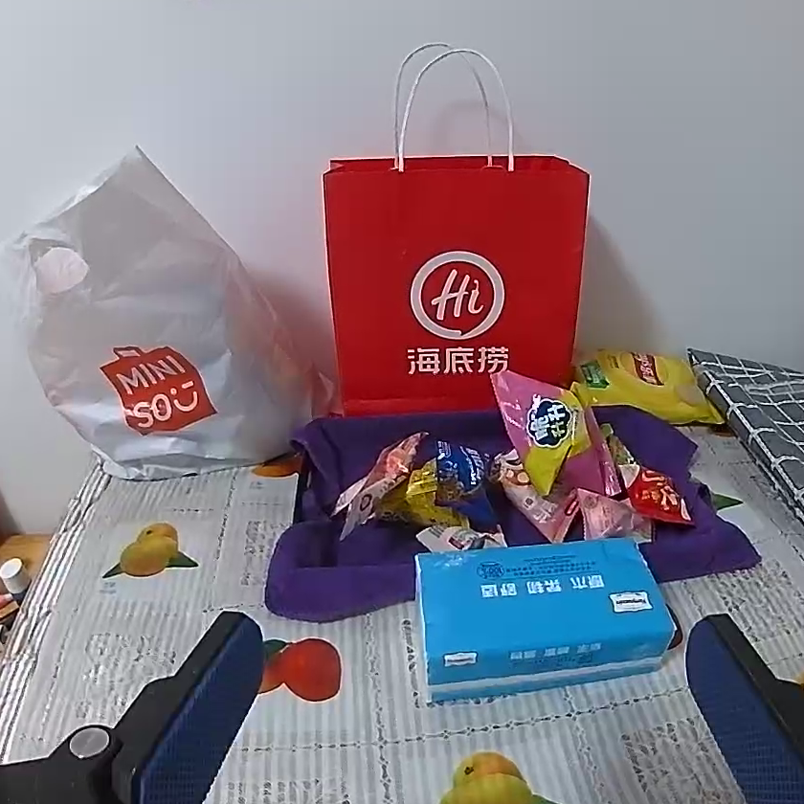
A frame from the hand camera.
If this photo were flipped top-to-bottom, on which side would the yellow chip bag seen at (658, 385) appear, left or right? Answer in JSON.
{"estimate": "right"}
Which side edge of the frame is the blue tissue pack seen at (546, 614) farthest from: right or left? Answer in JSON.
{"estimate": "left"}
